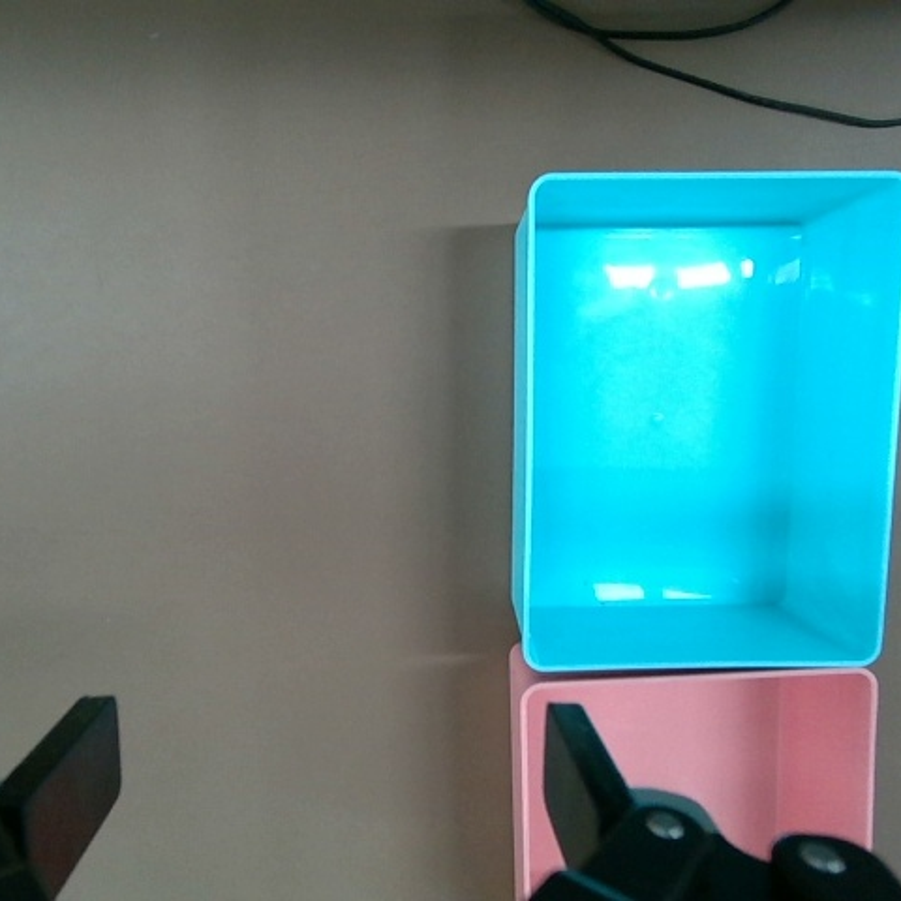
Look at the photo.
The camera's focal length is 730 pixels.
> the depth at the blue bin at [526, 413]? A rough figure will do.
Roughly 471 mm from the viewpoint.
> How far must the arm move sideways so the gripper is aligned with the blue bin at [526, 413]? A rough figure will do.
About 105 mm to the right, I think.
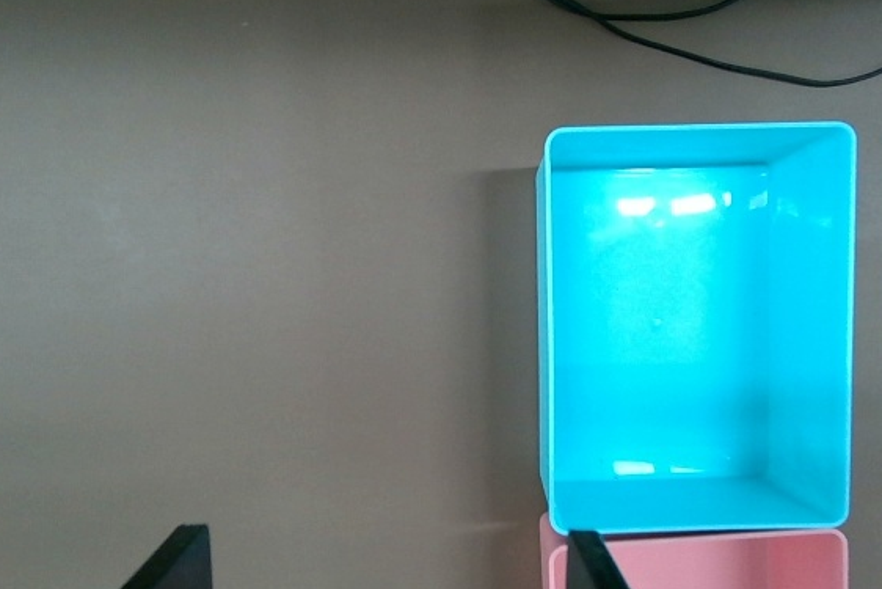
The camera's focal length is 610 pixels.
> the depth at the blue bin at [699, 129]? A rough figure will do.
Roughly 466 mm from the viewpoint.
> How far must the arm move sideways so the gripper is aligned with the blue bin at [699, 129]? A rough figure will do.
About 219 mm to the right, I think.
